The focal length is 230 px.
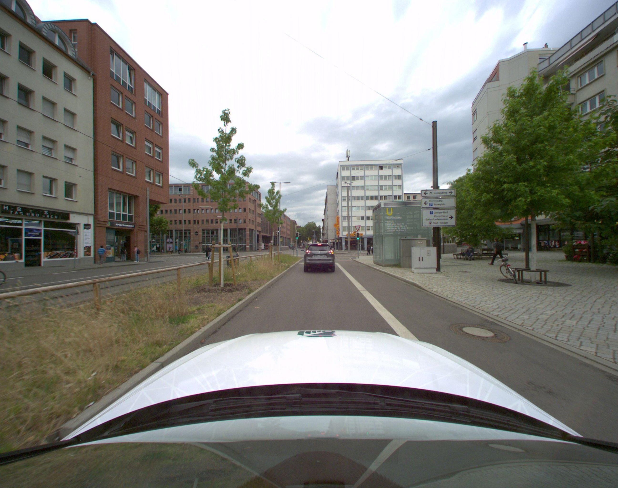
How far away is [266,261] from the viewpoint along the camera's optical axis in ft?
42.3

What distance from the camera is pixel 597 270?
10971 mm

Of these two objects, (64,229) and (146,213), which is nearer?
(64,229)

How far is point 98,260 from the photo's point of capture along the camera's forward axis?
849 inches

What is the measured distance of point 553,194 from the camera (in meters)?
7.25

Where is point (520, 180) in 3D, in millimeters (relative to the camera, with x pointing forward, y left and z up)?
(8404, -7544, 2233)

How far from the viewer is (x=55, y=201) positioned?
707 inches

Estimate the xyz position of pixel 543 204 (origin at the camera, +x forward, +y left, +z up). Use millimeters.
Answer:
(8316, -8257, 1356)

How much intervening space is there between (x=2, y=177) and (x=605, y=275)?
3343 cm

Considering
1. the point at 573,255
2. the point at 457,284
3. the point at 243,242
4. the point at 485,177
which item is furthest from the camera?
the point at 243,242

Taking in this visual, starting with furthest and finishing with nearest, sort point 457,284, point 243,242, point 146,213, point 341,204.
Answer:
1. point 243,242
2. point 341,204
3. point 146,213
4. point 457,284

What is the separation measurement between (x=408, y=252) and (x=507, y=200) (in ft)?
20.9

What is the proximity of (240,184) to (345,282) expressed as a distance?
559 cm

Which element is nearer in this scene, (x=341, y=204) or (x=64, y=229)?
(x=64, y=229)

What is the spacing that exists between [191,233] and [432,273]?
229ft

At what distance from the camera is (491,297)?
21.1 ft

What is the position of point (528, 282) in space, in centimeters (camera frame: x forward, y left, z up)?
(907, -843, -155)

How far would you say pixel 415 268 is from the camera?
39.0 ft

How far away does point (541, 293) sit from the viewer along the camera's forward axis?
6.72 metres

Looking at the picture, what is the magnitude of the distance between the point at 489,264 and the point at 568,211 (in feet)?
17.5

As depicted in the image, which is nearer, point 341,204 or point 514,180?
point 514,180

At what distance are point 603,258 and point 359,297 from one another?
16.8 metres

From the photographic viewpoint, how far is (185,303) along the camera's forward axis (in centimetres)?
493
